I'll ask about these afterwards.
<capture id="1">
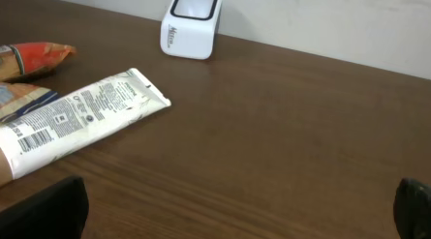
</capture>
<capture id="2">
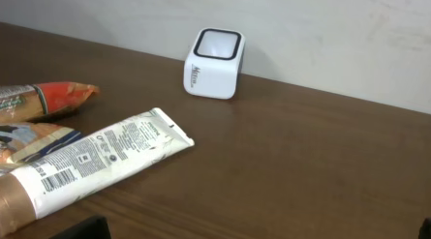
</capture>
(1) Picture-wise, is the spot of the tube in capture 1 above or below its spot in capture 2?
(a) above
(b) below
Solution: a
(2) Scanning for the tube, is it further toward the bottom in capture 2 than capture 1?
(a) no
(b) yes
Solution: b
